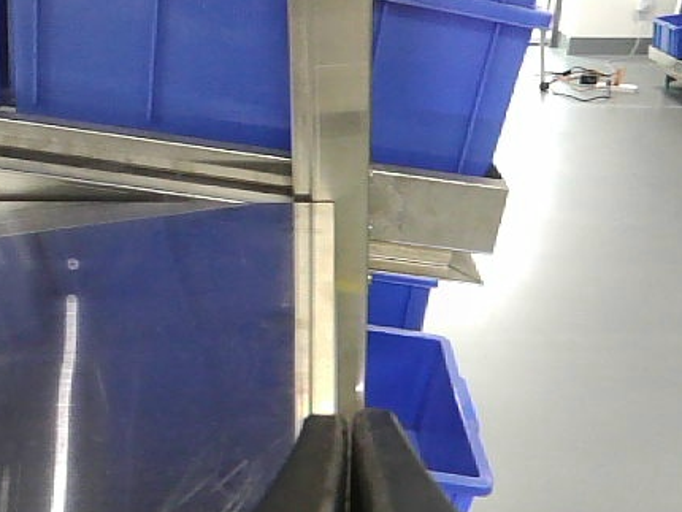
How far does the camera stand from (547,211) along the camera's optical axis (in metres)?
2.794

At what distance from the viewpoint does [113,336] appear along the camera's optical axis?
442 millimetres

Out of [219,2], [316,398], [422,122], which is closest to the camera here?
[316,398]

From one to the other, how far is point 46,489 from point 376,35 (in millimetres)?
492

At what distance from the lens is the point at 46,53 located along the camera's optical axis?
697mm

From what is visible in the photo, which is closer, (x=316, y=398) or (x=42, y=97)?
(x=316, y=398)

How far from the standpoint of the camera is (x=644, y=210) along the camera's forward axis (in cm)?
281.5

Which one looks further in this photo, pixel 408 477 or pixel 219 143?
pixel 219 143

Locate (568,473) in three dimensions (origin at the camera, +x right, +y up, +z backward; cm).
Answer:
(44.2, -42.4, -152.2)

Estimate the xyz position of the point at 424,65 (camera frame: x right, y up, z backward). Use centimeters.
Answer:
(7.4, 17.0, -70.9)

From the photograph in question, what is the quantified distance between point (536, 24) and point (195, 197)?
328 mm

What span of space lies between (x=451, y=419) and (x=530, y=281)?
119.2 cm

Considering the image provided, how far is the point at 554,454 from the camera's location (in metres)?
1.577

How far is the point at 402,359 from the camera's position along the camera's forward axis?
52.22 inches

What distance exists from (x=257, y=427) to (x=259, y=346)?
7.5cm

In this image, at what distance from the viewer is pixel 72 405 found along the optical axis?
38.0 cm

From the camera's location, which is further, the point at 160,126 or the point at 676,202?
the point at 676,202

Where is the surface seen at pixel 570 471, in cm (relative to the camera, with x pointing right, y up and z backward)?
(44.6, -42.2, -152.7)

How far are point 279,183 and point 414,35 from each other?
6.95 inches

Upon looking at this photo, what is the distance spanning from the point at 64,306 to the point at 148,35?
12.11 inches

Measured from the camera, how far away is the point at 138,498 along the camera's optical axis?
32.3cm

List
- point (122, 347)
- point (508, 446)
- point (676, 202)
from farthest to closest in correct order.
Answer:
point (676, 202) → point (508, 446) → point (122, 347)

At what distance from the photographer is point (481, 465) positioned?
40.80 inches
